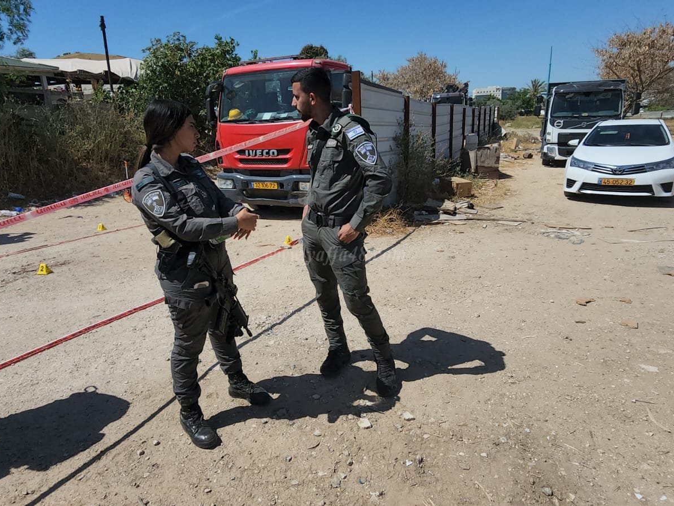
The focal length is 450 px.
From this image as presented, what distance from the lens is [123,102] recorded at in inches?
546

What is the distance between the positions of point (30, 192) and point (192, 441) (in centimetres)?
1025

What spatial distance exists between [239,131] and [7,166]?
6267 mm

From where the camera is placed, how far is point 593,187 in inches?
327

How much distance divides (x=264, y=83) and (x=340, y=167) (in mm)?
5360

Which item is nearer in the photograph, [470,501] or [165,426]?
[470,501]

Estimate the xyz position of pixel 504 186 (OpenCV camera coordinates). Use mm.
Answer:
(3915, -1547, 10687)

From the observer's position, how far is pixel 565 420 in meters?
2.59

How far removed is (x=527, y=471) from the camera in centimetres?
224

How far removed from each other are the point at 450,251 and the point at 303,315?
8.45 feet

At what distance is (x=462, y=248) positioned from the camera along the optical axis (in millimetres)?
5933

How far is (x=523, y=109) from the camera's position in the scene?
51.0 meters

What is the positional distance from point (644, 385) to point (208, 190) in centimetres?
290

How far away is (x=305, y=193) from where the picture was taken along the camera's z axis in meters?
7.35

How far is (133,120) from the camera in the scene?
12.5 m

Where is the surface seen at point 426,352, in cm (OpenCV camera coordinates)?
(66, 73, 335)

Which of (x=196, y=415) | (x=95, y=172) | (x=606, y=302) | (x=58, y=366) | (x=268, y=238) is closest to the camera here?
(x=196, y=415)

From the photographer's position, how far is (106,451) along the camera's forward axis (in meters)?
2.42

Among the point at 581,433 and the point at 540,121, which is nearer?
the point at 581,433

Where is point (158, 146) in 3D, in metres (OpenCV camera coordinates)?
(-0.89, -0.53, 2.23)

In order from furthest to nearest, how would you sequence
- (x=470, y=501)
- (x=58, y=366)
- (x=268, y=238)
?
(x=268, y=238), (x=58, y=366), (x=470, y=501)

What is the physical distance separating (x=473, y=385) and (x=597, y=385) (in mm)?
770
